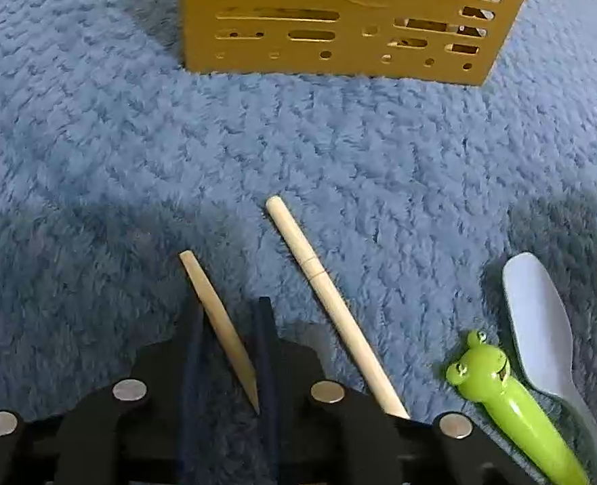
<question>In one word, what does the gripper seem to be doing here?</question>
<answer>Grasping</answer>
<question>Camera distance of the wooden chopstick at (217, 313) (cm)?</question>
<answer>The distance between the camera and the wooden chopstick at (217, 313) comes out to 12.3 cm.</answer>
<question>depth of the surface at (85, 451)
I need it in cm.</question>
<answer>The camera sees the surface at (85, 451) at a depth of 5.9 cm.</answer>
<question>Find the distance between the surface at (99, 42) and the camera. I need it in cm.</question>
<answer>The surface at (99, 42) sits 17.0 cm from the camera.</answer>
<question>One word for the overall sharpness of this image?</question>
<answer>Soft</answer>
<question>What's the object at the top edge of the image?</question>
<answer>It's a gold-coloured container or holder with slots and round holes cut in its side.</answer>
